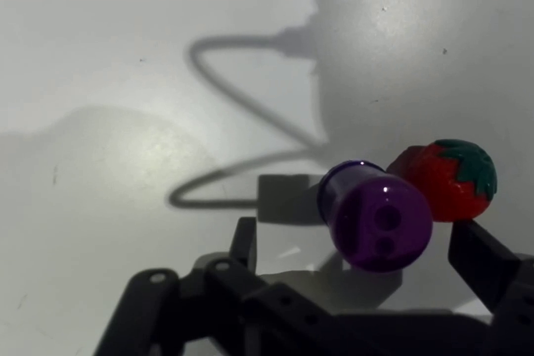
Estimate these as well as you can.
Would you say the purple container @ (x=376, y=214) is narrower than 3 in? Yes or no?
yes
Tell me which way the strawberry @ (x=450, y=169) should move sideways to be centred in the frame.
left
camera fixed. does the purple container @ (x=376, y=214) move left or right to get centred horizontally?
left
